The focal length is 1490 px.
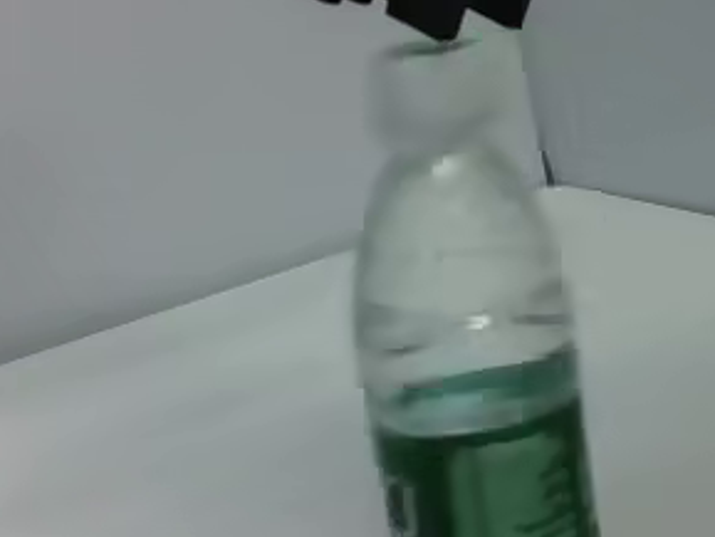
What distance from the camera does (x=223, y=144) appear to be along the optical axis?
2.932 ft

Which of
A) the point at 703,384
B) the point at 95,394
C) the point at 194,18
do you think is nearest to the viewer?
the point at 703,384

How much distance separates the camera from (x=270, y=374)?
2.401ft

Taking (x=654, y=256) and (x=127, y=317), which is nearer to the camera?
(x=654, y=256)

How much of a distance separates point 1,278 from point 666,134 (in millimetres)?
384

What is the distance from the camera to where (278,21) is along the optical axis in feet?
2.926

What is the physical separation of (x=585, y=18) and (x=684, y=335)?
285mm

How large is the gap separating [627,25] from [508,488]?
500mm

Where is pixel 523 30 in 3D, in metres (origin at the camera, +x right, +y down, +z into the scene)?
(0.105, -0.151, 0.947)

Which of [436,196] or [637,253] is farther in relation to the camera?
[637,253]

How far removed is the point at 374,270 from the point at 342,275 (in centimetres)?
48.4

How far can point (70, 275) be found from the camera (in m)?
0.876

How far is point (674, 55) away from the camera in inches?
31.84

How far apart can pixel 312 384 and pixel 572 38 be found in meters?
0.315

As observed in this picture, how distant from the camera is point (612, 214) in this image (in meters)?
0.874

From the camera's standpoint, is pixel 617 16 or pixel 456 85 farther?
pixel 617 16

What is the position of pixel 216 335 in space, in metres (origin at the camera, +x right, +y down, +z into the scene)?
(-0.076, 0.036, 0.819)

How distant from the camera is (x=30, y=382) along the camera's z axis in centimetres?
80.8

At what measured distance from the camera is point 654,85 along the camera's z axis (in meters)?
0.836

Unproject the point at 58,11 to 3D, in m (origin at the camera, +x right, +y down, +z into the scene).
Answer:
(-0.165, -0.142, 0.846)

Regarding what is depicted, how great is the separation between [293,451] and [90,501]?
8.5 centimetres

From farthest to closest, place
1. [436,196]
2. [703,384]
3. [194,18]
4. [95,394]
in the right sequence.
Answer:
[194,18]
[95,394]
[703,384]
[436,196]

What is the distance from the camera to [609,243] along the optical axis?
32.21 inches
